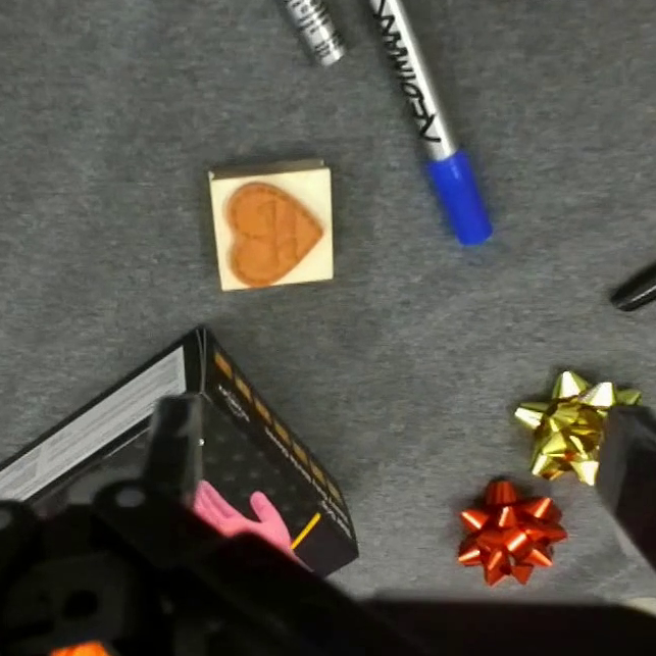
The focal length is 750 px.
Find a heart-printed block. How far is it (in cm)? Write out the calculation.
Position in the image: (273, 223)
Opposite edges: (228, 200), (295, 266)
Size in pixels = sqrt((295 - 228)**2 + (266 - 200)**2) = 94 px
Real size ~ 4.2 cm
Depth = focal length * real size / size in pixels = 750 * 4.2 / 94 = 33.5 cm
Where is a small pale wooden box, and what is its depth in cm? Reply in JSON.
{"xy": [301, 178], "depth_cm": 32.3}
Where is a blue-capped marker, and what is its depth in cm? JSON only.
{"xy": [451, 172], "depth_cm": 33.0}
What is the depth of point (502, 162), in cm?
34.8
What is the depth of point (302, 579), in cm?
9.0
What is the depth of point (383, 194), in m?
0.347
